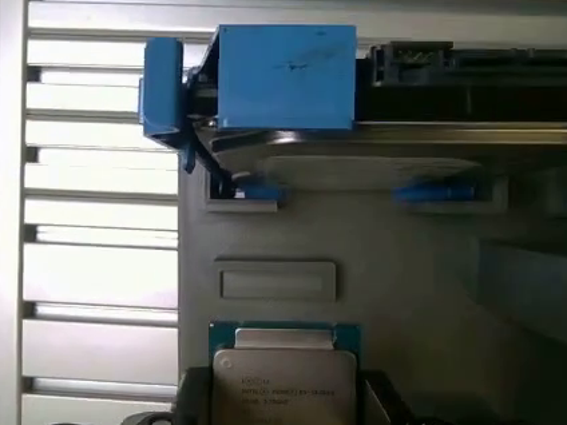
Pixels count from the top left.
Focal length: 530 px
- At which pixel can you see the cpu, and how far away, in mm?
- (284,404), 138 mm
